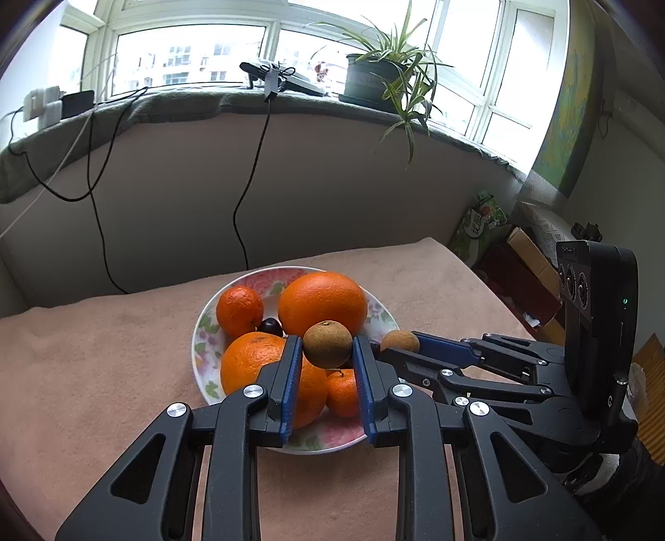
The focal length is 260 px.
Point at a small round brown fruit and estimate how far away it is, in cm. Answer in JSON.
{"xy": [327, 343], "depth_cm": 11.4}
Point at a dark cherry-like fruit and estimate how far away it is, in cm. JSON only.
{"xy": [270, 326], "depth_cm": 20.6}
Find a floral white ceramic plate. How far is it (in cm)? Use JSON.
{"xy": [200, 346], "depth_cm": 17.6}
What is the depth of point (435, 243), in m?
0.437
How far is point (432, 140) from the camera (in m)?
0.473
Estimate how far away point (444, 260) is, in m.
0.399
